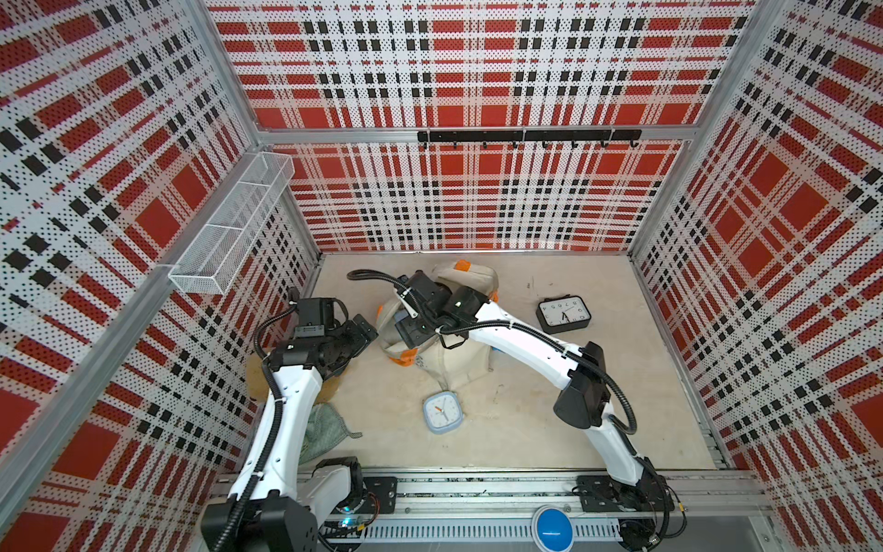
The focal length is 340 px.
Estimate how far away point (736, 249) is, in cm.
81.4
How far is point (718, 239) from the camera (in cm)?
86.9
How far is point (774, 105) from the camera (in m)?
0.71
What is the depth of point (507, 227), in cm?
121.9
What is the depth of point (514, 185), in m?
1.07
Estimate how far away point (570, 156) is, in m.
0.99
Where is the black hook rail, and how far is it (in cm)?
(544, 135), 88.6 cm
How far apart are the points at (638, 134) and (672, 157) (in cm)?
17.0
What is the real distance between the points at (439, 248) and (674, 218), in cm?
78.7
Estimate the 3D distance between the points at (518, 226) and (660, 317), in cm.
56.0
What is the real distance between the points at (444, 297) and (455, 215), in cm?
59.6
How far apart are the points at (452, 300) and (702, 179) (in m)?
0.83
